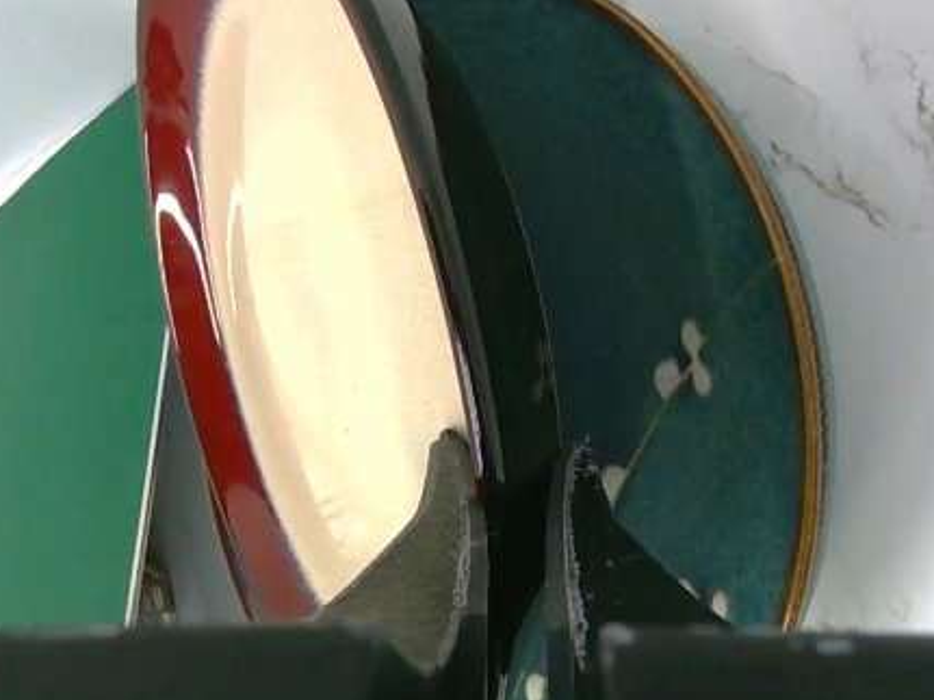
### How much approach distance remains between the fingertips and the dark blue plate at (681, 367)? I need it in centimeters.
around 2.4 cm

### What's the horizontal offset of the dark blue plate at (681, 367) from the tool tip in this view? I need it in centimeters.
right 3.1 cm

